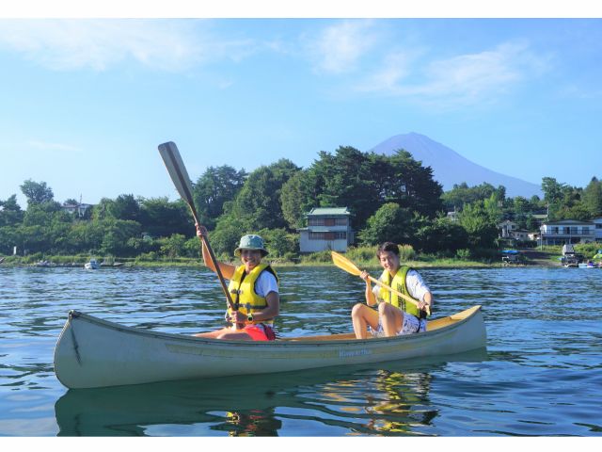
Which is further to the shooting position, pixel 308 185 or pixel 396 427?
pixel 308 185

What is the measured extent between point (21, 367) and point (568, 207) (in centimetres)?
6666

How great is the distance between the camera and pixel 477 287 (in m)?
19.3

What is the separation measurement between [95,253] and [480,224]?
109 feet

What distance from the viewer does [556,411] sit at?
183 inches

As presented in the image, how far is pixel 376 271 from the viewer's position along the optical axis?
104 ft

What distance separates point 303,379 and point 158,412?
1692mm

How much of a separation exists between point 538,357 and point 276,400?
369cm

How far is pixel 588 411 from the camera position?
4613mm

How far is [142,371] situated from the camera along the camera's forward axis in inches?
207

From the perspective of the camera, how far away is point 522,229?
2584 inches

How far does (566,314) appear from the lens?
38.3 ft

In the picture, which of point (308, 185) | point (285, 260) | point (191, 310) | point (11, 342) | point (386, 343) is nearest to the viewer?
point (386, 343)

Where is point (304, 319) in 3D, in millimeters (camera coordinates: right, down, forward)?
(61, 1739, 10766)

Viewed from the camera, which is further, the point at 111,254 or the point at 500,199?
the point at 500,199

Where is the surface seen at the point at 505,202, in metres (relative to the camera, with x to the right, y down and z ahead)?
(26.09, -2.94, 73.88)

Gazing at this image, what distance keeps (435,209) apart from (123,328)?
158 feet

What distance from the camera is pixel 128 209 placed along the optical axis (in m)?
59.1

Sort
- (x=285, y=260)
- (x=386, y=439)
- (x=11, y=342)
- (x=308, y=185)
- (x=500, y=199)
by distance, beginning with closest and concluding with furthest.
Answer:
(x=386, y=439)
(x=11, y=342)
(x=285, y=260)
(x=308, y=185)
(x=500, y=199)

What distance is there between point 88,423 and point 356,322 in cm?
332

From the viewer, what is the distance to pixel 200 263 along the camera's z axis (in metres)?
46.0

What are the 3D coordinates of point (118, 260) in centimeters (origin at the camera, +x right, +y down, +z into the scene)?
(-1575, 297, 5012)

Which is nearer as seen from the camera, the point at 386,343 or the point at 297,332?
the point at 386,343
